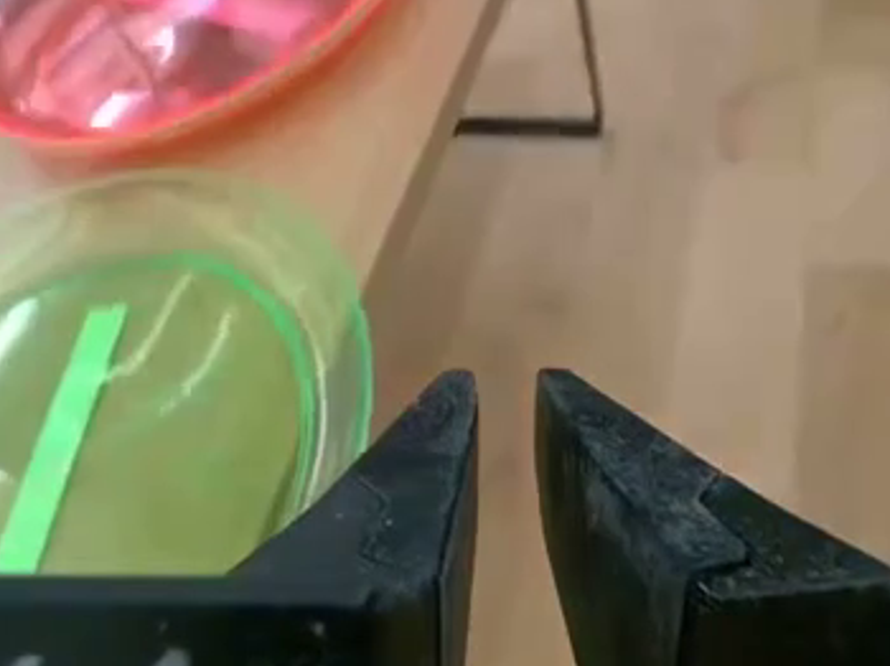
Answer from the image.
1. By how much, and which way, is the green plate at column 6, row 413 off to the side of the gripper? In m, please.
From here, 0.119 meters left.
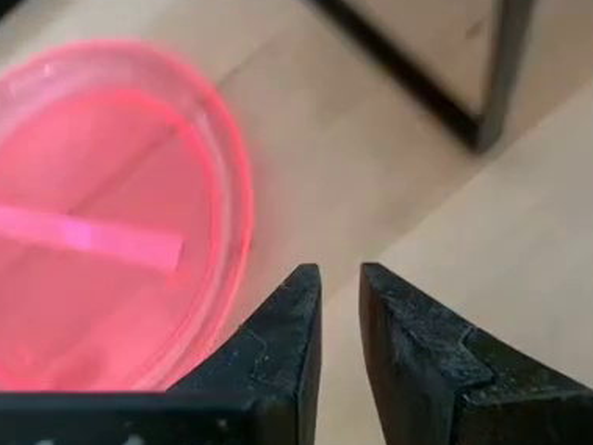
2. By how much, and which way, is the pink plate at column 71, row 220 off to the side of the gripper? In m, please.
From here, 0.104 meters left.
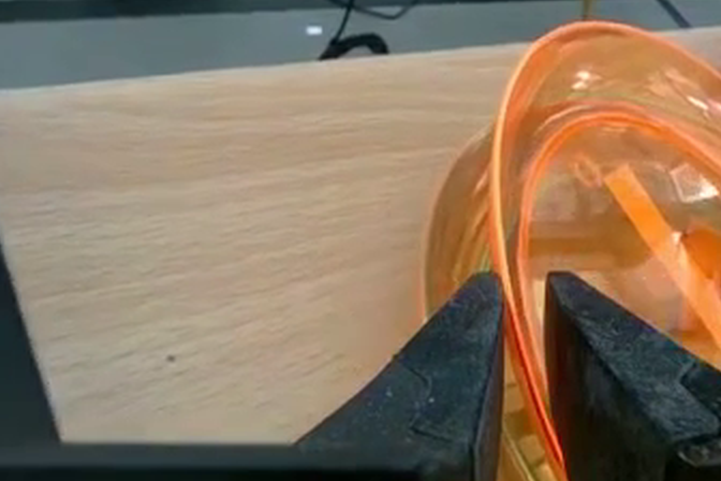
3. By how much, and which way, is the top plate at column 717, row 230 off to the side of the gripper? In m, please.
From here, 0.063 meters right.
